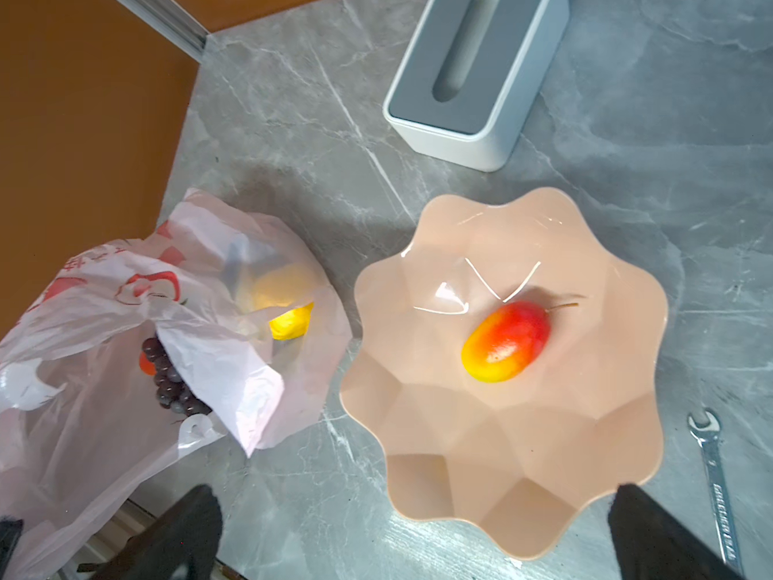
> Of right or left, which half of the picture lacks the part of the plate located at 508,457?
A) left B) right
A
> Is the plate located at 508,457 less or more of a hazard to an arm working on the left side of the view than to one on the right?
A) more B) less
B
